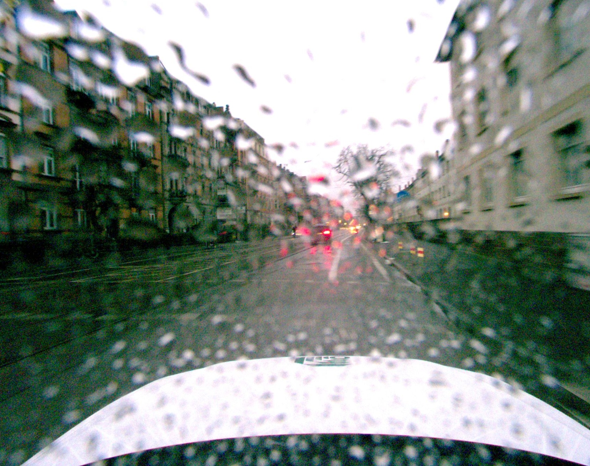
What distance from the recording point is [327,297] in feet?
24.5

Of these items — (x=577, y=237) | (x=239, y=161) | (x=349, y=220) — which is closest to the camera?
(x=577, y=237)

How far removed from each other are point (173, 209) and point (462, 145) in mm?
34040

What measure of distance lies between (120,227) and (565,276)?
3176 centimetres

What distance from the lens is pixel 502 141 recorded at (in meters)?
10.8

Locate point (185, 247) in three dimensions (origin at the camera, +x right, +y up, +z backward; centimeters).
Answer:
(-950, -123, -3049)

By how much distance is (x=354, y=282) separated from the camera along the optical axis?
943 cm

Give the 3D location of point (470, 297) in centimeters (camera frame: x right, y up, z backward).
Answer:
(371, -133, -690)

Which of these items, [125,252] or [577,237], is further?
[125,252]

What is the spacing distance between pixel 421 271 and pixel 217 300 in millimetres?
6924

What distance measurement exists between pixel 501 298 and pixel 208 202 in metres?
44.1

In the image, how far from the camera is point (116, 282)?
11525 mm

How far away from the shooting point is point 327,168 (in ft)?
145

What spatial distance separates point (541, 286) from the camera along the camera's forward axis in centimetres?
700

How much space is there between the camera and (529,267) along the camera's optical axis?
908cm

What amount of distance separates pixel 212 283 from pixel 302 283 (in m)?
2.65

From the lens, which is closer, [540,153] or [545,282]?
[545,282]

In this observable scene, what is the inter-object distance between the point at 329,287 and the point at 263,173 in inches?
2600

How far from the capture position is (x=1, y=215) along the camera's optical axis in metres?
21.3

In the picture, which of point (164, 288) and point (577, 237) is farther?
point (164, 288)

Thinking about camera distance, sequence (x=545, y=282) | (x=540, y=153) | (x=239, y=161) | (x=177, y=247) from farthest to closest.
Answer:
1. (x=239, y=161)
2. (x=177, y=247)
3. (x=540, y=153)
4. (x=545, y=282)

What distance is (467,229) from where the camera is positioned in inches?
599

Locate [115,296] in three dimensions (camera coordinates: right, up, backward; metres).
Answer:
(-4.47, -1.56, -8.90)
